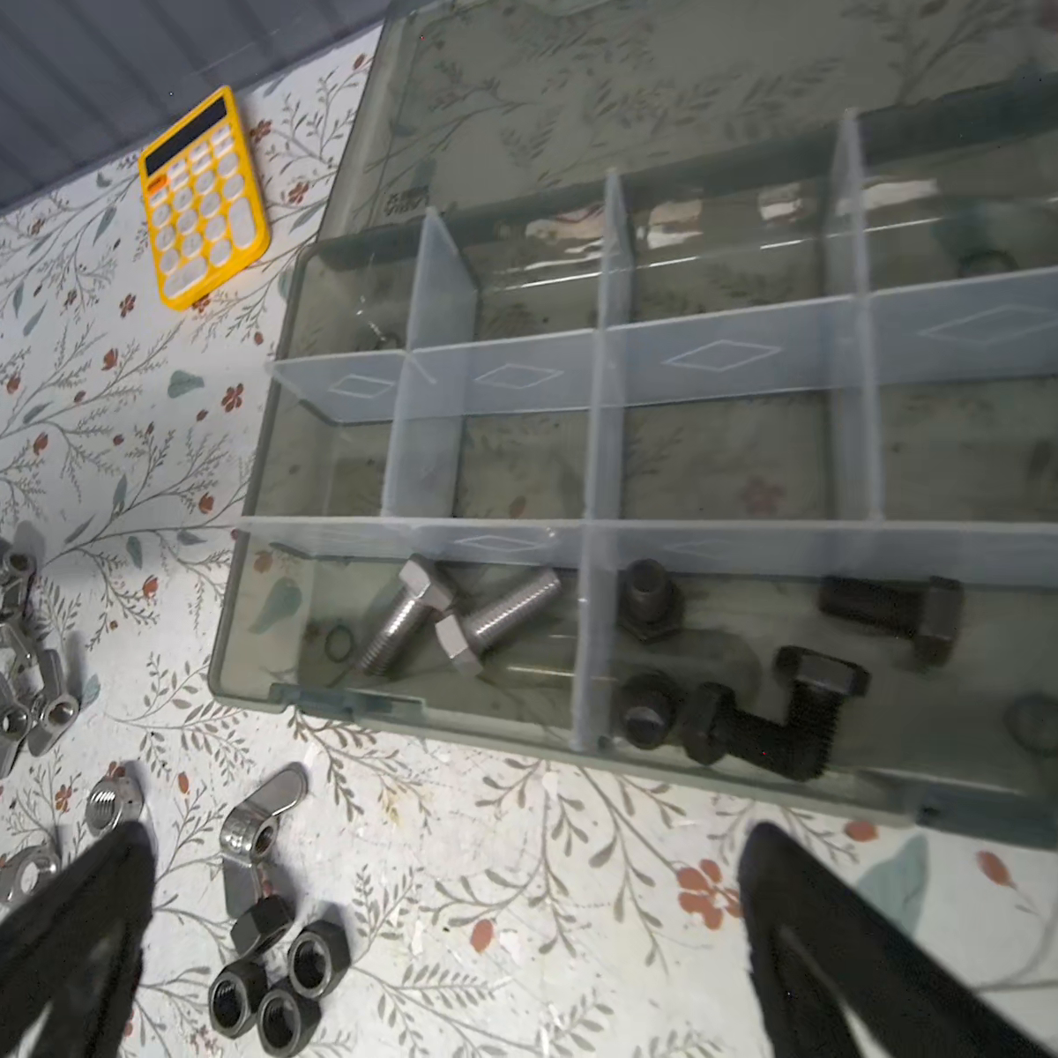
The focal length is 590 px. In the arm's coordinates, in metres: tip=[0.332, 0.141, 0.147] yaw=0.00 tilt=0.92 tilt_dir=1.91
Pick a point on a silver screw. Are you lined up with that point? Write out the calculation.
Silver screw: pixel (428, 592)
Going straight down, the gripper lands at: (596, 804)
Gap right in the image: about -0.053 m
Gap up in the image: about 0.071 m
Image right, in the arm's axes = (cos(yaw), sin(yaw)) = (cos(0.00), sin(0.00)) = (1.000, 0.000)
Image up, in the arm's axes = (-sin(yaw), cos(yaw)) = (0.000, 1.000)
Move = gap right * image right + gap up * image up = -0.053 * (1.000, 0.000) + 0.071 * (0.000, 1.000) = (-0.053, 0.071) m
Goal = tip + move = (0.332, 0.141) + (-0.053, 0.071) = (0.279, 0.212) m
Distance to move = sqrt((-0.053)^2 + 0.071^2) = 0.089 m
Lined up (within 0.02 m)? 0.089 >= 0.02, so no
